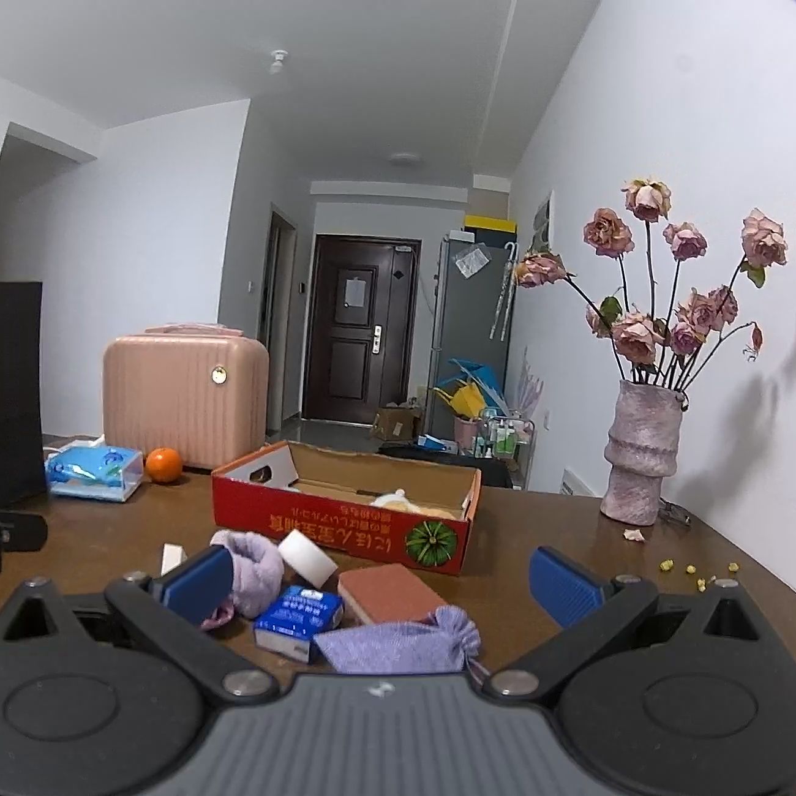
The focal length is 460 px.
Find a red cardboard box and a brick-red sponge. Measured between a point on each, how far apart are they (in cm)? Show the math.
Red cardboard box: pixel (340, 526), depth: about 52.5 cm
Brick-red sponge: pixel (391, 594), depth: about 39.9 cm
Difference across the image: about 7.0 cm
Depth difference = 52.5 - 39.9 = 12.6 cm
Total distance = sqrt(difference across the image^2 + depth difference^2) = sqrt(7.0^2 + 12.6^2) = 14.4 cm
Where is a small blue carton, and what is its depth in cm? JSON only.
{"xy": [295, 619], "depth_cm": 35.4}
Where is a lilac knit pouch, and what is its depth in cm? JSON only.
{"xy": [398, 642], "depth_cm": 31.2}
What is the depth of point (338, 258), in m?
4.81
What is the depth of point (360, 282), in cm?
484.6
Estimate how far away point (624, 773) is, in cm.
3.6
